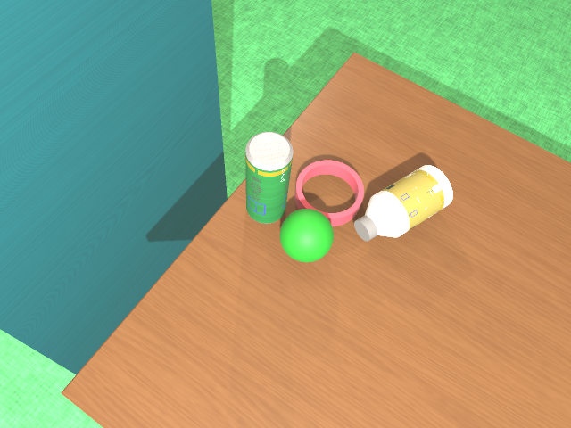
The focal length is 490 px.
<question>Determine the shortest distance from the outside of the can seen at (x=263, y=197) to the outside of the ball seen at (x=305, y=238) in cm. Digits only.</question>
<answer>1.6</answer>
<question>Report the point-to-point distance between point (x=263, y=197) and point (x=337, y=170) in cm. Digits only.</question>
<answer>14.3</answer>
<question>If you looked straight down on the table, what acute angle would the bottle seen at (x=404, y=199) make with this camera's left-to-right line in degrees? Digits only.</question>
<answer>34</answer>
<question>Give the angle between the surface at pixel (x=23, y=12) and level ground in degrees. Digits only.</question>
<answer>90</answer>
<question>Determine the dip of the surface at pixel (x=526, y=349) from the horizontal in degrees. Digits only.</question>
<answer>0</answer>
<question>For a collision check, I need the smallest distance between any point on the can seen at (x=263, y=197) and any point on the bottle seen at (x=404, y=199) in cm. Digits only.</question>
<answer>9.1</answer>
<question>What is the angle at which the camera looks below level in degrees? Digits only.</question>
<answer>61</answer>
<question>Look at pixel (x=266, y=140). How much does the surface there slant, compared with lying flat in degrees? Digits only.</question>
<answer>0</answer>
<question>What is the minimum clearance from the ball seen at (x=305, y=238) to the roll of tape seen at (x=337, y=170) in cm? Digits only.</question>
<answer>0.5</answer>
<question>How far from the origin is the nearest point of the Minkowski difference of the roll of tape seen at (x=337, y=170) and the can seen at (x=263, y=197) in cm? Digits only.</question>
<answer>1.5</answer>
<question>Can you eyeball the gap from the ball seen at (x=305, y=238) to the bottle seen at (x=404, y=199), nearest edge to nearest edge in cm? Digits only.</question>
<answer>3.3</answer>
